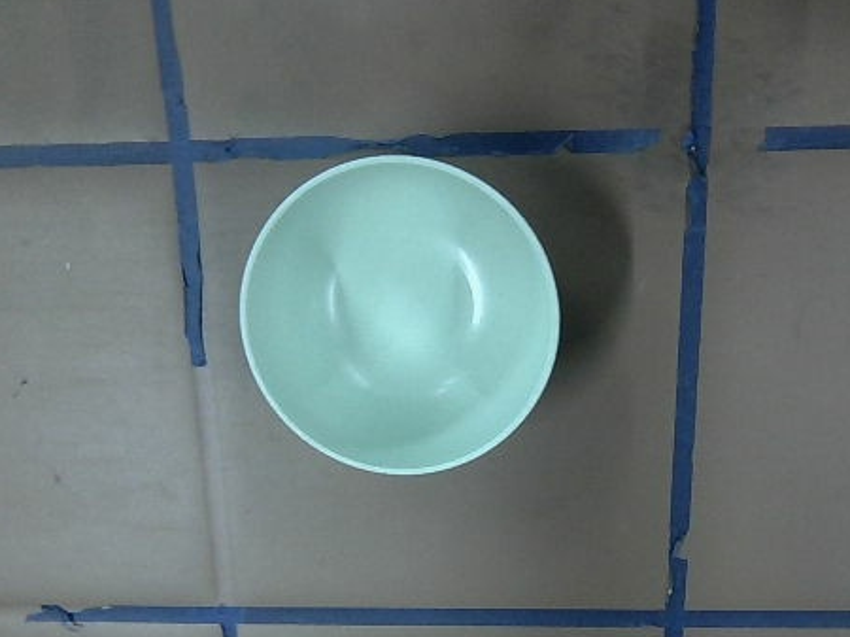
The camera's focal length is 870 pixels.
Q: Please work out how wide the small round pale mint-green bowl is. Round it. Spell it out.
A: Thirteen centimetres.
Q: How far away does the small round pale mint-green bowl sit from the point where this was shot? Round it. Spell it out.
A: Forty-one centimetres.
